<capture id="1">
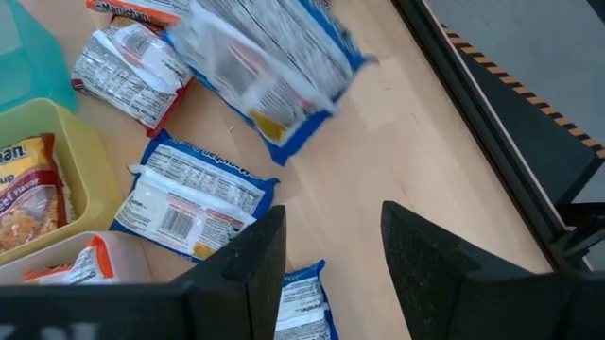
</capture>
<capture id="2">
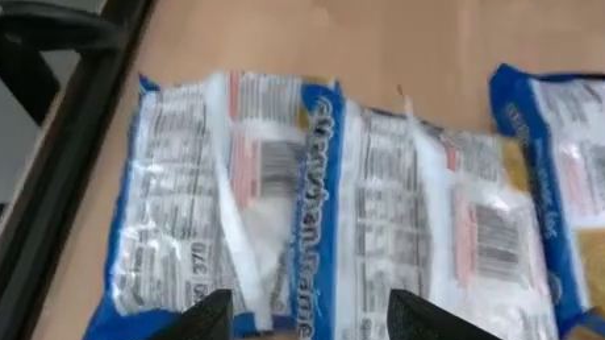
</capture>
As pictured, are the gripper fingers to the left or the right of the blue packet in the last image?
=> left
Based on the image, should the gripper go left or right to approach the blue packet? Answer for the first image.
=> left
